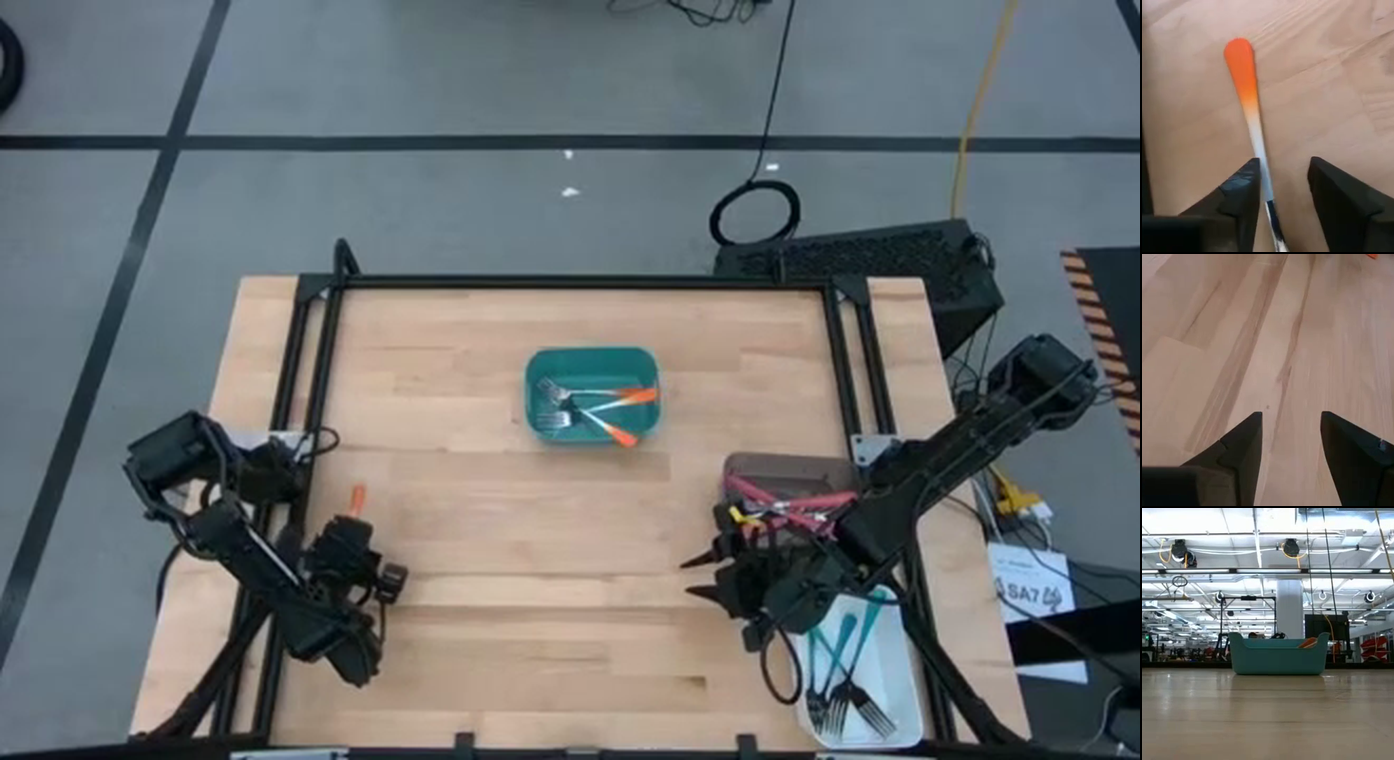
My fingers reach the orange-handled fork seen at column 1247, row 111 once I move 1.9 centimetres left, 2.3 centimetres up and 1.8 centimetres forward.
